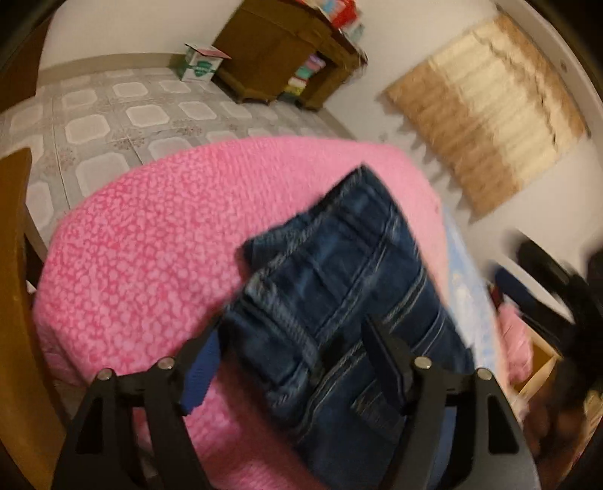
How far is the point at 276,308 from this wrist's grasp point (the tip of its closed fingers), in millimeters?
30

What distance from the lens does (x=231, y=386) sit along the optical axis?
102mm

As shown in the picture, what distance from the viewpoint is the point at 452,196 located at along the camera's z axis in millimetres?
1826

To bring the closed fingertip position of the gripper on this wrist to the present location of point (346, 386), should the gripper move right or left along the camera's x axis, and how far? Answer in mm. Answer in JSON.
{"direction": "right", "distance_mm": 28}

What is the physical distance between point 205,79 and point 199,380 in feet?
5.254

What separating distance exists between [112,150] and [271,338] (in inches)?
32.88

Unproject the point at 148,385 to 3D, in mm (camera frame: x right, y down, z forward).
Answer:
(-49, 44, 57)

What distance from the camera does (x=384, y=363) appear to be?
0.262 ft

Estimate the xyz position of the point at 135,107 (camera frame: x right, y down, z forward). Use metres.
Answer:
(-0.684, -0.638, 0.661)

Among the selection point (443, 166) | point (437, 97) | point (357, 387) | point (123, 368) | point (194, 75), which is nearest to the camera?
point (123, 368)

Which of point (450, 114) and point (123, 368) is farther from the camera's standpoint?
point (450, 114)

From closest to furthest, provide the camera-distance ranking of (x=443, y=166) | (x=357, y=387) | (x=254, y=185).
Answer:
1. (x=357, y=387)
2. (x=254, y=185)
3. (x=443, y=166)

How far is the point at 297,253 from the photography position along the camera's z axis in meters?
0.123

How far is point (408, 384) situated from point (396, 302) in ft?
0.229

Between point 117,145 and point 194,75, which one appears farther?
point 194,75

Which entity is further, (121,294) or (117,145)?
(117,145)

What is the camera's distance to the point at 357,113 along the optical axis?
6.289 feet

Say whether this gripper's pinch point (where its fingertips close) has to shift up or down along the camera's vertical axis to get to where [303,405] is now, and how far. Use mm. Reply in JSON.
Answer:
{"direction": "down", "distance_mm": 38}

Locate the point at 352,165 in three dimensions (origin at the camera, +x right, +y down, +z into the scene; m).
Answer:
(0.088, -0.135, 0.319)

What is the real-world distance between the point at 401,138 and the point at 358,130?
17.40 inches

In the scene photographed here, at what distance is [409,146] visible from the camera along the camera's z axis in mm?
1841

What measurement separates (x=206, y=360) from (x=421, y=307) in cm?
13.0

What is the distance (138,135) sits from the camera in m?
0.627

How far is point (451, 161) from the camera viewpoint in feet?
5.318

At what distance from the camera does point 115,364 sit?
2.99 inches

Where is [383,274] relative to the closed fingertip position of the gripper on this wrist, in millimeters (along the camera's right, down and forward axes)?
(55, -24, 2)

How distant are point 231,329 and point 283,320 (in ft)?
0.079
